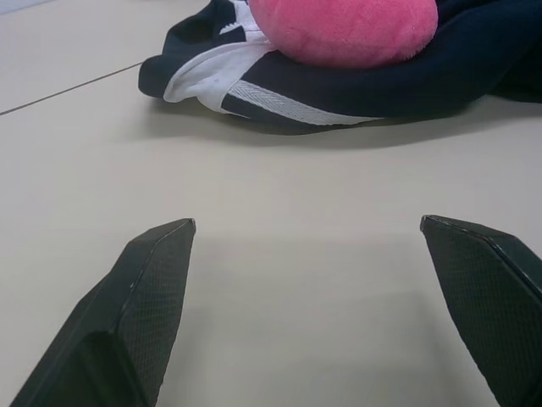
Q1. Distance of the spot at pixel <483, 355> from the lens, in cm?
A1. The spot at pixel <483, 355> sits about 7.3 cm away.

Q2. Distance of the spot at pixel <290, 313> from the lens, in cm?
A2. The spot at pixel <290, 313> sits about 11.2 cm away.

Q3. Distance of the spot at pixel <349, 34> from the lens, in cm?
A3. The spot at pixel <349, 34> sits about 15.9 cm away.

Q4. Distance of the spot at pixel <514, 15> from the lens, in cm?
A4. The spot at pixel <514, 15> sits about 15.3 cm away.

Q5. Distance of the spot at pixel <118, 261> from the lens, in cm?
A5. The spot at pixel <118, 261> sits about 6.9 cm away.

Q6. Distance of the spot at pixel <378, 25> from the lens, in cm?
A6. The spot at pixel <378, 25> sits about 15.7 cm away.

